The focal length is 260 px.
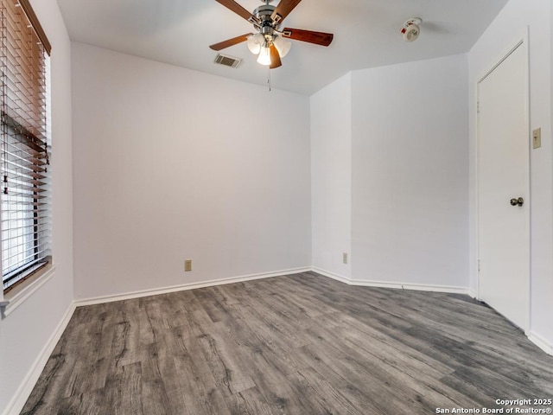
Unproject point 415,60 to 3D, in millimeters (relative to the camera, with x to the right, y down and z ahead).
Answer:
(1581, -1680, 2953)

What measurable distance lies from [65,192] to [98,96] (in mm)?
1072

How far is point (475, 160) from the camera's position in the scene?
8.83ft

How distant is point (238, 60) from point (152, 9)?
3.21 feet

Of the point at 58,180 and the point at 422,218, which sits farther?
the point at 422,218

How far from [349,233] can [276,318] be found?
4.89ft

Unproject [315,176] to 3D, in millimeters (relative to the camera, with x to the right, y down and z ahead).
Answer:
(588, -459, 3873)

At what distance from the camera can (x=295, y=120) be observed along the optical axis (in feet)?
12.6

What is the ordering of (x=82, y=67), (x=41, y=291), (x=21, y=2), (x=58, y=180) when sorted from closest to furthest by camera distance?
(x=21, y=2), (x=41, y=291), (x=58, y=180), (x=82, y=67)

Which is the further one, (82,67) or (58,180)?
(82,67)

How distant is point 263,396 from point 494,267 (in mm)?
2389

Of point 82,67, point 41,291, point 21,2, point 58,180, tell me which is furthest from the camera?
point 82,67

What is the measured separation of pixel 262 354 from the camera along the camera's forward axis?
172 cm

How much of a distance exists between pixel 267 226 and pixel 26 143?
8.36ft

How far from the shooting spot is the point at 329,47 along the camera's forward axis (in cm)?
268

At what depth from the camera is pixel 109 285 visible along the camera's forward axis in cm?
268

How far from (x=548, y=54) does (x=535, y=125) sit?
1.50 feet

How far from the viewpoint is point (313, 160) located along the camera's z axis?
3.92 metres

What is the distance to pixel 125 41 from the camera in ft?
8.41

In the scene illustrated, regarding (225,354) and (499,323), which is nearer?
(225,354)

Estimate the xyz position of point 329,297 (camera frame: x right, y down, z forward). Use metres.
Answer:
(0.57, 0.96, 2.77)

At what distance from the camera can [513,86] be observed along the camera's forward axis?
83.7 inches

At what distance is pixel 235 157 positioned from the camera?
337 centimetres
